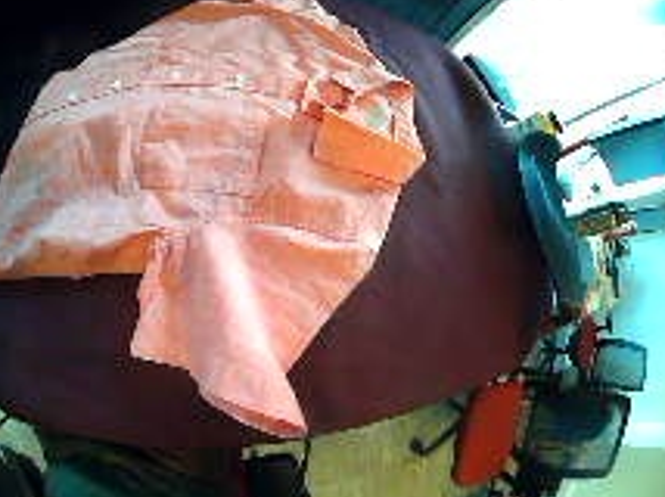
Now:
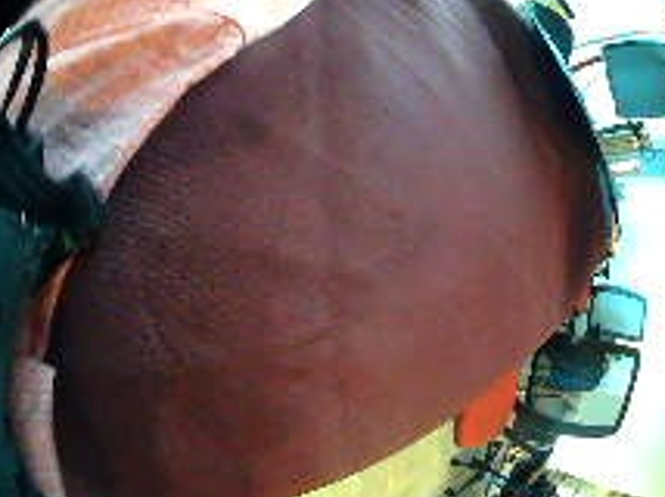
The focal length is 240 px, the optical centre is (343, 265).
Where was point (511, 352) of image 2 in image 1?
[478, 374]
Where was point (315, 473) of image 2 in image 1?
[386, 408]
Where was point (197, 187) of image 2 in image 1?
[368, 300]
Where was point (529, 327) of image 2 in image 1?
[491, 363]
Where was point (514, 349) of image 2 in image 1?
[480, 373]
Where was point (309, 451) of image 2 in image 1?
[386, 395]
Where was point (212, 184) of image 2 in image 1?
[372, 299]
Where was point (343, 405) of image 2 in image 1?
[400, 376]
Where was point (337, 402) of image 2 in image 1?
[398, 375]
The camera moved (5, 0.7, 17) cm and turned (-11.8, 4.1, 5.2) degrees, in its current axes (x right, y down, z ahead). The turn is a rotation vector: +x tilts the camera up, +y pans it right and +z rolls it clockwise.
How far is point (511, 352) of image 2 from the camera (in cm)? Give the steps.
In image 1: (478, 374)
Lens distortion: too large to triangulate
Estimated depth ≈ 14.3 cm
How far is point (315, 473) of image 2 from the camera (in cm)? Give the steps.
In image 1: (386, 408)
Lens distortion: too large to triangulate
Estimated depth ≈ 8.0 cm
